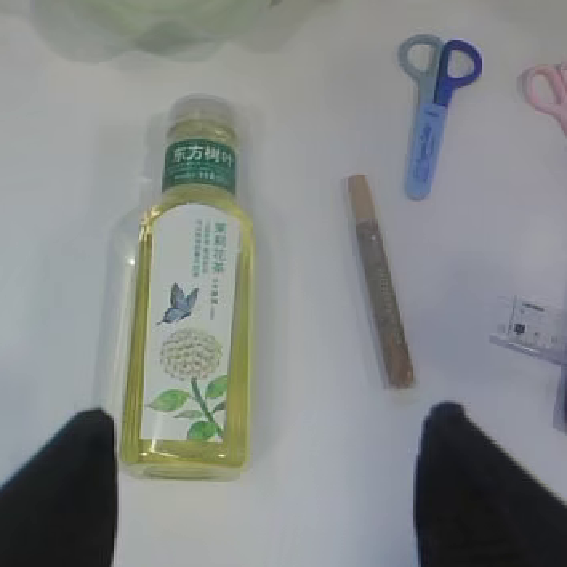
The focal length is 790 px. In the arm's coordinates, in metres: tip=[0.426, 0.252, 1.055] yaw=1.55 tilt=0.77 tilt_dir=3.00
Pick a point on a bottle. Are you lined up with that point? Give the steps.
Bottle: at (191, 349)
Spot straight below the gripper: (187, 545)
Gap right in the image ≈ -0.005 m
Gap up in the image ≈ 0.082 m
Image right, in the arm's axes = (cos(yaw), sin(yaw)) = (cos(1.55), sin(1.55)) = (0.021, 1.000)
Image up, in the arm's axes = (-sin(yaw), cos(yaw)) = (-1.000, 0.021)
Move = gap right × image right + gap up × image up = -0.005 × (0.021, 1.000) + 0.082 × (-1.000, 0.021) = (-0.082, -0.003) m
Goal = tip + move = (0.426, 0.252) + (-0.082, -0.003) = (0.344, 0.249) m
Distance to move = √((-0.082)² + (-0.003)²) = 0.082 m
Lined up (within 0.02 m)? 0.082 ≥ 0.02, so no
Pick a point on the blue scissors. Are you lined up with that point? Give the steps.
Blue scissors: at (436, 85)
Spot straight below the gripper: (187, 545)
Gap right in the image ≈ 0.147 m
Gap up in the image ≈ 0.278 m
Image right, in the arm's axes = (cos(yaw), sin(yaw)) = (cos(1.55), sin(1.55)) = (0.021, 1.000)
Image up, in the arm's axes = (-sin(yaw), cos(yaw)) = (-1.000, 0.021)
Move = gap right × image right + gap up × image up = 0.147 × (0.021, 1.000) + 0.278 × (-1.000, 0.021) = (-0.275, 0.153) m
Goal = tip + move = (0.426, 0.252) + (-0.275, 0.153) = (0.151, 0.405) m
Distance to move = √((-0.275)² + 0.153²) = 0.315 m
Lined up (within 0.02 m)? 0.315 ≥ 0.02, so no
